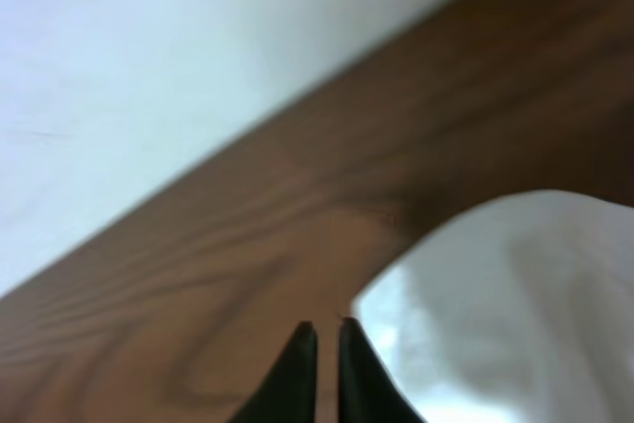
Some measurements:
What left-right shift would put the TCP in line with the white fabric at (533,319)?
1. 6.6 cm right
2. 6.6 cm left
Answer: 1
Give the along-axis distance from the fingertip plane to the white fabric.
1. 2.5 cm
2. 1.2 cm
3. 0.6 cm
4. 5.2 cm
Answer: 1
